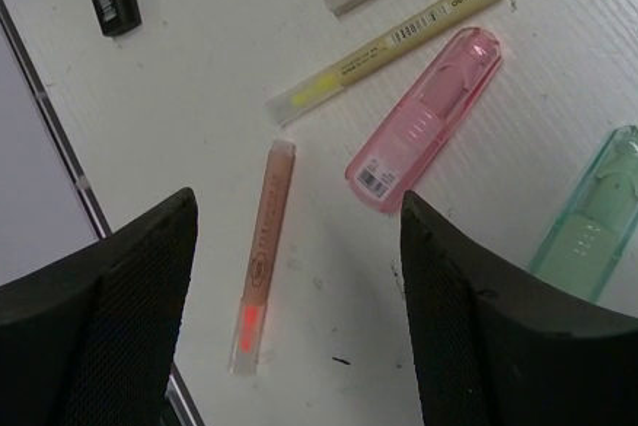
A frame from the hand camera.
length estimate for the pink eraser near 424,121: 85mm
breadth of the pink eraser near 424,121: 25mm
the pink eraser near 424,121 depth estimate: 229mm
